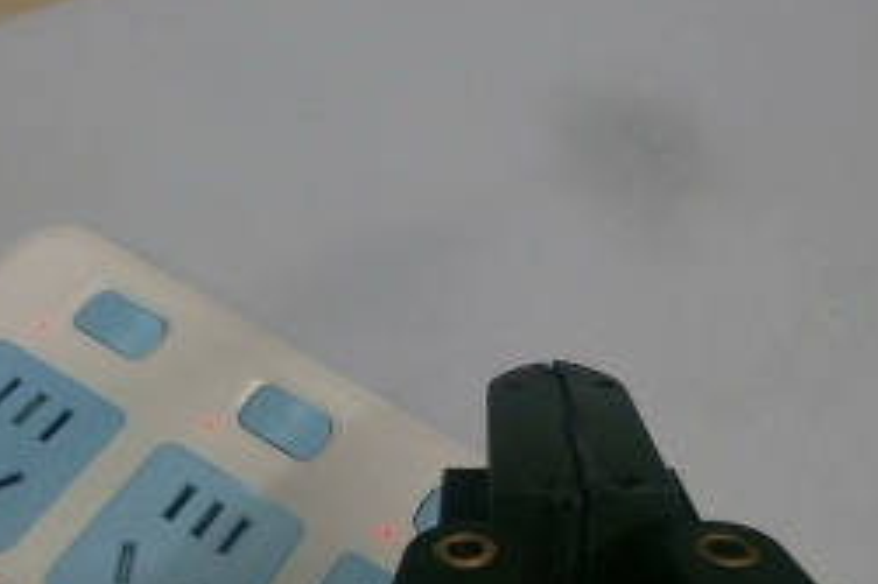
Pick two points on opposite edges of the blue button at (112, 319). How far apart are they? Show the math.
Physical size ≈ 1.8 cm
Edge pixels: (87, 305), (157, 345)
Size in the image = √((157 - 87)² + (345 - 305)²) = 81 px
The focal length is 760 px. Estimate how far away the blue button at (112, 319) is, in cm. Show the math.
Depth = focal length · physical size / size in the image = 760 · 1.8 / 81 = 16.9 cm
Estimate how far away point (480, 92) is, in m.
0.260
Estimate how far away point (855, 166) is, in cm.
27.9
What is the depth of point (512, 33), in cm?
28.0
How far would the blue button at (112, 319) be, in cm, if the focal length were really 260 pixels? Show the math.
Depth = focal length · physical size / size in the image = 260 · 1.8 / 81 = 5.8 cm
